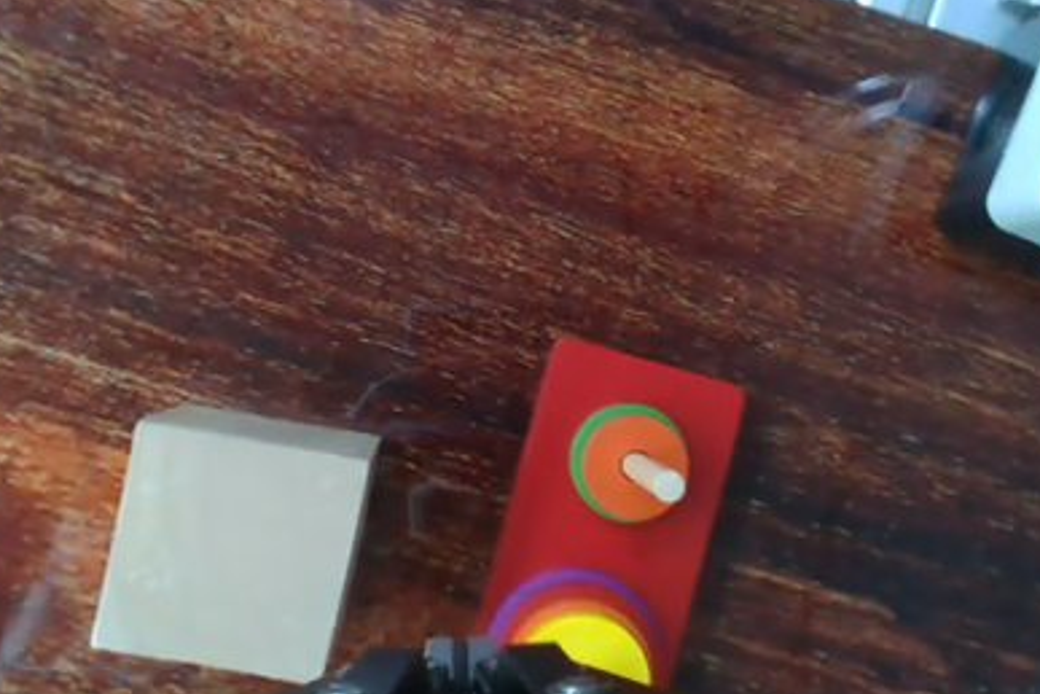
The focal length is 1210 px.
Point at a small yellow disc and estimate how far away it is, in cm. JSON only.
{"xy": [592, 636], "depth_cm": 33.0}
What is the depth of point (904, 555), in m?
0.375
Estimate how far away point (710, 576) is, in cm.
37.2
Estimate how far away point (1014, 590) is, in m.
0.377
